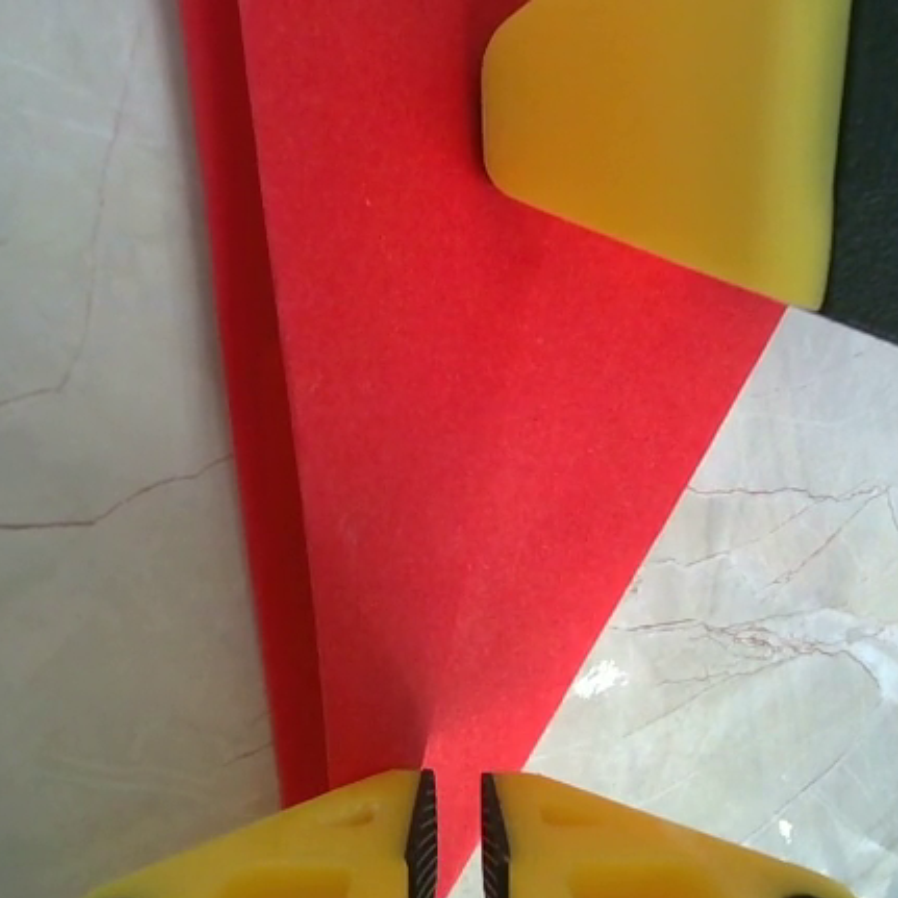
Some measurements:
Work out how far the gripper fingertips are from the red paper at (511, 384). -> 4.9cm
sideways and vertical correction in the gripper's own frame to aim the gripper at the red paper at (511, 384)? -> 0.6cm right / 4.3cm up
